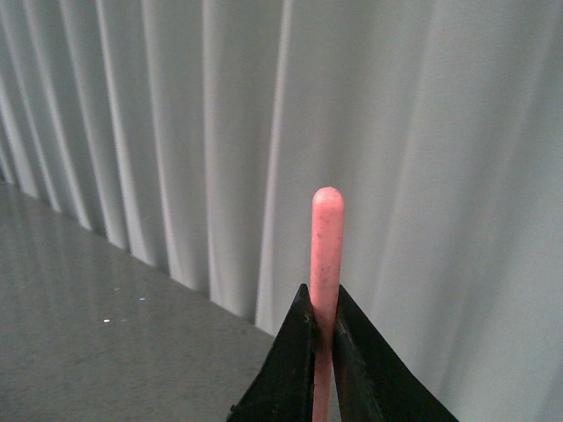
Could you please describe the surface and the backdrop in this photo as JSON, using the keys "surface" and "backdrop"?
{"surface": "dark grey, with a few small light specks", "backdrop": "pale grey-white, with vertical folds like a curtain"}

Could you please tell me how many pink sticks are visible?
One pink stick

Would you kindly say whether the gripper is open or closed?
The gripper's black fingers are closed.

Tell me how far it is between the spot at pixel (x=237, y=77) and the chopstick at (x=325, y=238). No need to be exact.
46 centimeters.

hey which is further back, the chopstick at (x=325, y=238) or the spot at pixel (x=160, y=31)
The spot at pixel (x=160, y=31).

